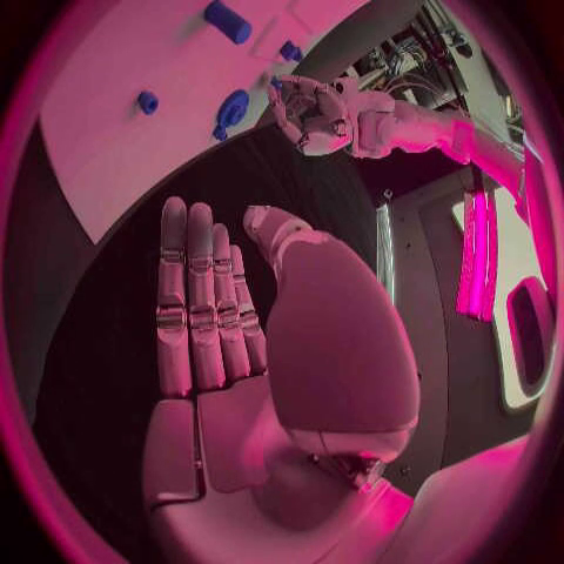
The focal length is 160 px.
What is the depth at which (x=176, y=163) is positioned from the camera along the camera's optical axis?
192 mm

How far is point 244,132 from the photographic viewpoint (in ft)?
1.05

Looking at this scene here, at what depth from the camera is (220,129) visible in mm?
203

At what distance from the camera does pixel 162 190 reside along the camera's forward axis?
0.661ft

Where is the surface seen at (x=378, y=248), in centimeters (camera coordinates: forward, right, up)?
(208.5, 150.5, 39.2)

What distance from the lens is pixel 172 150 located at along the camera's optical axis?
0.519ft

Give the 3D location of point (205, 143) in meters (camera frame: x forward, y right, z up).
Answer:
(0.219, -0.128, 0.191)

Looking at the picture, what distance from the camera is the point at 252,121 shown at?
11.68 inches

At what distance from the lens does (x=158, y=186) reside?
0.19 metres

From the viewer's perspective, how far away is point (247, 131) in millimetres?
325

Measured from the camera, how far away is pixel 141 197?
169mm

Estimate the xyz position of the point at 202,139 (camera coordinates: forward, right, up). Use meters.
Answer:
(0.201, -0.123, 0.185)
